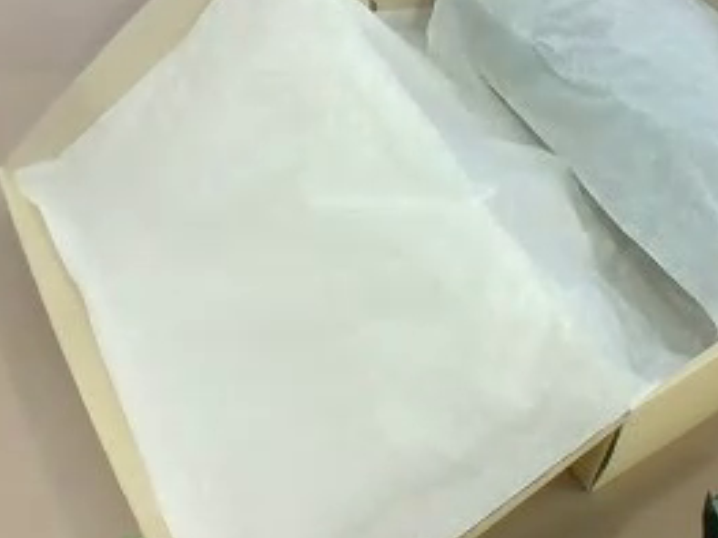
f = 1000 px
### Is distance camera to point (47, 533) smaller than 40 centimetres?
nope

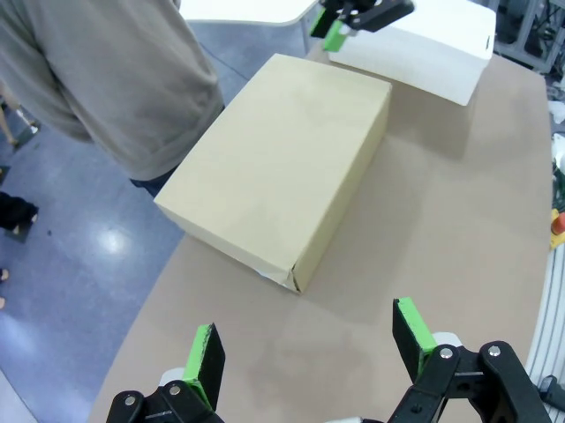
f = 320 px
### Is distance camera to point (472, 285) smaller than 25 centimetres?
nope

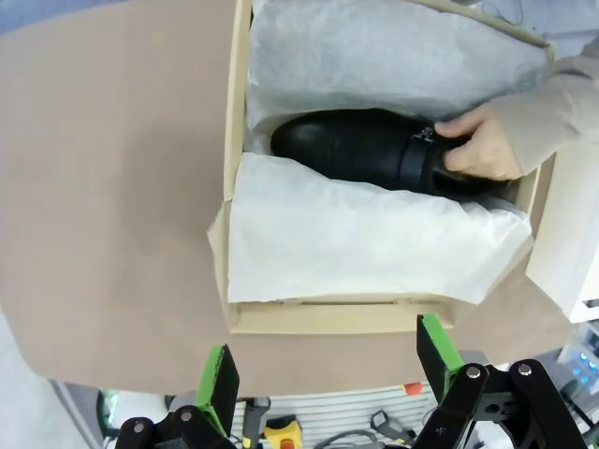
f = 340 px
### Is distance camera to point (41, 91) smaller than 24 centimetres?
nope

